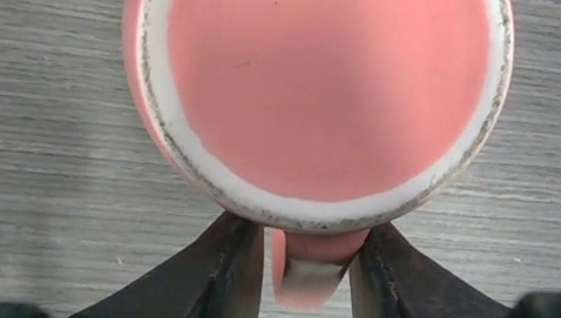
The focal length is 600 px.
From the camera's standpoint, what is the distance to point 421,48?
87mm

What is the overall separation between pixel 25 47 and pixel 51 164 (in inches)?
1.49

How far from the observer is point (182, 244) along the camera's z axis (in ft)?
0.67

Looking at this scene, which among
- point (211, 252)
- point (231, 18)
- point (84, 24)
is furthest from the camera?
point (84, 24)

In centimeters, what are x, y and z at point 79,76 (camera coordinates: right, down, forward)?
(-6.3, -2.6, 19.0)

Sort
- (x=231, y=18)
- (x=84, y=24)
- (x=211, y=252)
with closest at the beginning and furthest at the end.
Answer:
1. (x=231, y=18)
2. (x=211, y=252)
3. (x=84, y=24)

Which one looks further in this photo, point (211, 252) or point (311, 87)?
point (211, 252)

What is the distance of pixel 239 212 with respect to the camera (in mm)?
96

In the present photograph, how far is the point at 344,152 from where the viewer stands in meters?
0.09

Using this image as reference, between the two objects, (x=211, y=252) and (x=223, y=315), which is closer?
(x=223, y=315)

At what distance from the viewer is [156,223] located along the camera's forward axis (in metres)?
0.20

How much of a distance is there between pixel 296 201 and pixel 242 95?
0.02 m

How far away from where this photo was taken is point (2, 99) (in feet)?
0.63

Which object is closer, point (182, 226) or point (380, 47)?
point (380, 47)

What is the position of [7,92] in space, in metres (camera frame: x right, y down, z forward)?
(-0.086, -0.021, 0.190)

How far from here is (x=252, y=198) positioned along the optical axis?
0.305 feet

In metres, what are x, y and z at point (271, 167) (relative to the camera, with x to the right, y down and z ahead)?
(-0.001, 0.001, 0.091)

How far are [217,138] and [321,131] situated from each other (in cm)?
1.6

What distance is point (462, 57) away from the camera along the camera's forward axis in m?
0.09

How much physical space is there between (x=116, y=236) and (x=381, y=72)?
142 mm

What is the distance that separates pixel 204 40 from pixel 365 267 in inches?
1.93

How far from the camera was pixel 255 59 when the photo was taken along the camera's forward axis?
0.284 ft
